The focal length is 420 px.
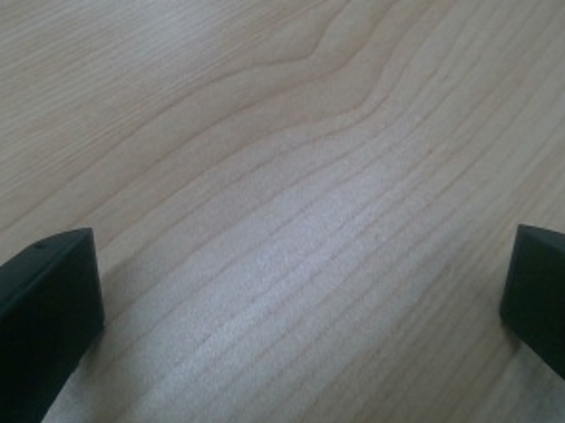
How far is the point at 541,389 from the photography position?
92 millimetres

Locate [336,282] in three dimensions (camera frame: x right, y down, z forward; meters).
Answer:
(0.013, 0.017, 0.101)

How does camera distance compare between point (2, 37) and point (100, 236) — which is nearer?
point (100, 236)

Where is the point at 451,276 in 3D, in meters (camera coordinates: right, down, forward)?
(0.041, 0.016, 0.103)

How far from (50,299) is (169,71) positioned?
86mm

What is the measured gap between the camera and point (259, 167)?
4.50 inches

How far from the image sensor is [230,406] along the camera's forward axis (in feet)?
0.285

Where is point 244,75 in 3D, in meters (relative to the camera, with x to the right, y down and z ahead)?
(-0.012, -0.042, 0.130)

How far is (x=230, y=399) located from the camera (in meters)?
0.088

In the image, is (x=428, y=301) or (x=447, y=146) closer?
(x=428, y=301)

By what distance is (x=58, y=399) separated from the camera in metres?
0.085

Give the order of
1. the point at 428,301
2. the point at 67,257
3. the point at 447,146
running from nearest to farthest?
the point at 67,257
the point at 428,301
the point at 447,146

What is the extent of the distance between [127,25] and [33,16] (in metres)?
0.034

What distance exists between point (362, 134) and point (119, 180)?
0.069 metres

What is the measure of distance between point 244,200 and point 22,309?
0.061 meters

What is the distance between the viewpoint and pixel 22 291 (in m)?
0.060

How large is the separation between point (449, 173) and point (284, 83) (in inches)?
2.16

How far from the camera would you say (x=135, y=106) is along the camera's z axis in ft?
0.401

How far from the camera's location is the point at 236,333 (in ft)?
0.308

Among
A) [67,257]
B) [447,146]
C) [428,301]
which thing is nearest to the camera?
[67,257]

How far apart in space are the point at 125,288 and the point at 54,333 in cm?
3.1

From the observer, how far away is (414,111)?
4.94 inches

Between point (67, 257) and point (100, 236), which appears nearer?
point (67, 257)
